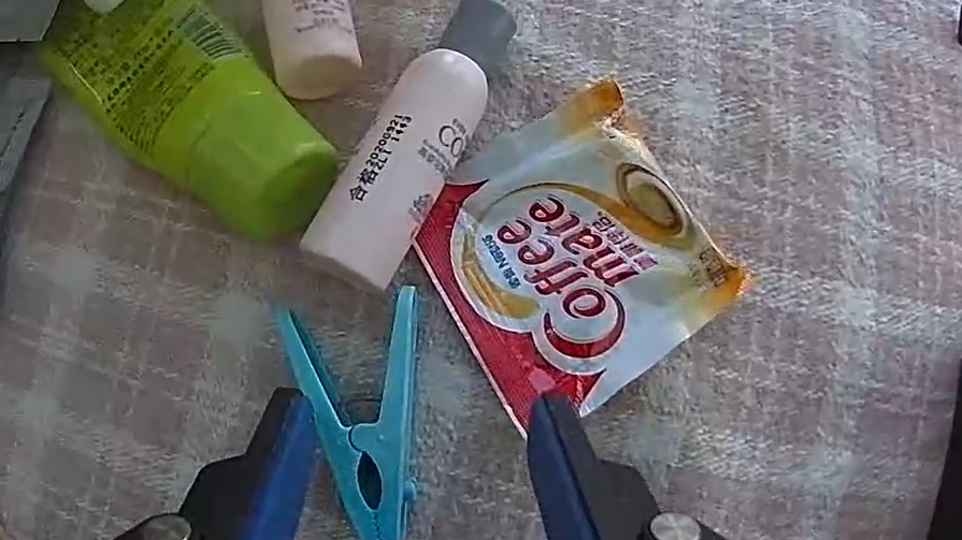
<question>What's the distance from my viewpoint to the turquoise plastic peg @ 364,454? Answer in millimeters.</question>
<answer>125 millimeters</answer>
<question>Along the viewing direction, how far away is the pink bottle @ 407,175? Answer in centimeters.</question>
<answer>13.0 centimeters</answer>
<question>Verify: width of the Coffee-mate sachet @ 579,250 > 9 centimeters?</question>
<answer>no</answer>
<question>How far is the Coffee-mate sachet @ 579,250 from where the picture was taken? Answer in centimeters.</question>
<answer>13.6 centimeters</answer>
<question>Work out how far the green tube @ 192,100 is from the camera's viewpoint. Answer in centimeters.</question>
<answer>13.4 centimeters</answer>
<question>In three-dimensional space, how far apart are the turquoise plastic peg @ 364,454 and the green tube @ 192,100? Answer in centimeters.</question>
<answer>8.2 centimeters</answer>
